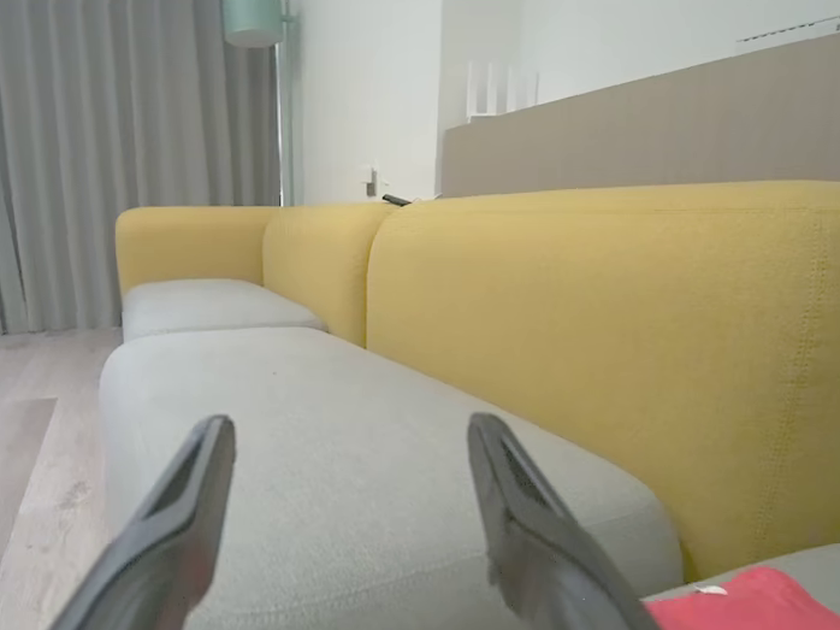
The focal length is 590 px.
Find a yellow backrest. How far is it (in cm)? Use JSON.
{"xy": [713, 325], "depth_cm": 64.0}
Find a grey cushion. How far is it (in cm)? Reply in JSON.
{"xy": [349, 581], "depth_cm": 49.6}
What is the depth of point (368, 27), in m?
2.093
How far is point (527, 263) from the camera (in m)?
0.937
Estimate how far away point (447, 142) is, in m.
1.722
